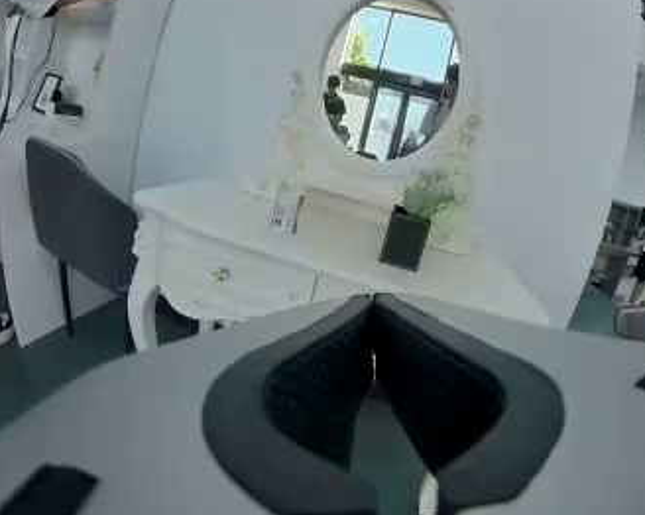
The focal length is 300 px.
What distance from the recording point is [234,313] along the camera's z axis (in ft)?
2.356

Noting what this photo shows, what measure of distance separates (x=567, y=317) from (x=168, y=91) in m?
1.815

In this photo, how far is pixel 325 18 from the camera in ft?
2.467

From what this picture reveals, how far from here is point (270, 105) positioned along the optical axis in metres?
0.916

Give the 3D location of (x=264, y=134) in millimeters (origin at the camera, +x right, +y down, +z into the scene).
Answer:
(-209, -408, 958)

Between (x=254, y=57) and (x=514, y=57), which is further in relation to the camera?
(x=254, y=57)

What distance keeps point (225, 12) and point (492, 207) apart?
1199mm

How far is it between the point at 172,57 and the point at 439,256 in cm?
122.5

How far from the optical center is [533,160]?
0.785 m

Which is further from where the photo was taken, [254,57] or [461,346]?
[254,57]

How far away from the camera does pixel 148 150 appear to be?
113.2 cm

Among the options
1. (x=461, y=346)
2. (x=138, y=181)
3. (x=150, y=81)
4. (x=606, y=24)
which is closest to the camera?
(x=461, y=346)

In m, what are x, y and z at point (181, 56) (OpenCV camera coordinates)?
(-0.589, -0.741, 0.948)

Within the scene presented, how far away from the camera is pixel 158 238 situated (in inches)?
27.90

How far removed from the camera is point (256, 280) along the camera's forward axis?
672mm

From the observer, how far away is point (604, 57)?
1.948 feet

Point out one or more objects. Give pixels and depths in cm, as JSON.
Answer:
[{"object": "dressing table", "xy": [303, 248], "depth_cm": 65.0}]

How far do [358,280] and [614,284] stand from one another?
4584 millimetres
